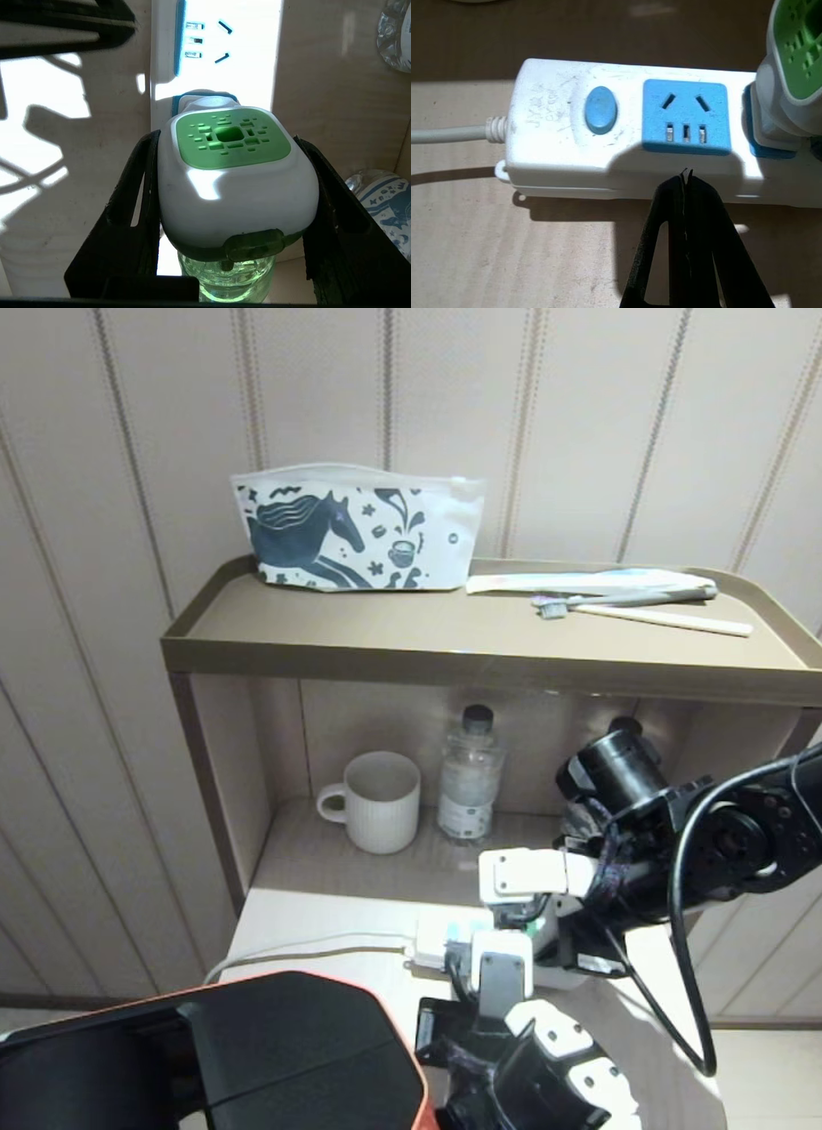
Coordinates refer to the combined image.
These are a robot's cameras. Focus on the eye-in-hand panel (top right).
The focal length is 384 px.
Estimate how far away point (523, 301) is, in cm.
16.4
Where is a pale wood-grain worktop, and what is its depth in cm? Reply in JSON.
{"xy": [450, 281], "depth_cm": 16.7}
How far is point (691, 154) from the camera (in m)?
0.135
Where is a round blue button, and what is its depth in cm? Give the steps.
Pixel: (601, 109)
Edge pixels: (600, 86), (600, 134)
Apparent span = 134 - 86 = 48 px
Actual span ≈ 1.8 cm
Depth = focal length · actual span / apparent span = 384 · 1.8 / 48 = 14.4 cm
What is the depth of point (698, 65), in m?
0.224
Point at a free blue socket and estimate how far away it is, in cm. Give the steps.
Pixel: (685, 116)
Edge pixels: (642, 114), (728, 119)
Apparent span = √((728 - 642)² + (119 - 114)²) = 86 px
Actual span ≈ 3.0 cm
Depth = focal length · actual span / apparent span = 384 · 3.0 / 86 = 13.4 cm
